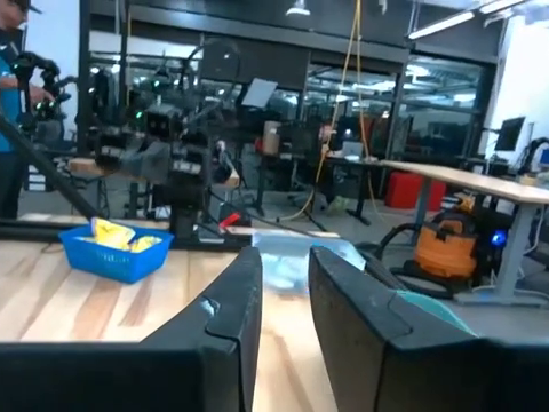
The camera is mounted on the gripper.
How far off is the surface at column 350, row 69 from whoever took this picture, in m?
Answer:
4.84 metres
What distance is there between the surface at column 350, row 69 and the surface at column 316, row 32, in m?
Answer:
0.64 metres
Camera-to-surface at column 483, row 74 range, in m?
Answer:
5.23 metres
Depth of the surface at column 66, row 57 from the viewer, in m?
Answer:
3.62 metres
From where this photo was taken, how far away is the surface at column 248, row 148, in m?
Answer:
4.51 metres
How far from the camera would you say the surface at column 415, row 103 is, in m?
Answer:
5.17 metres
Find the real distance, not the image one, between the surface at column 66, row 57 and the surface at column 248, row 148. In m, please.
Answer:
2.13 metres
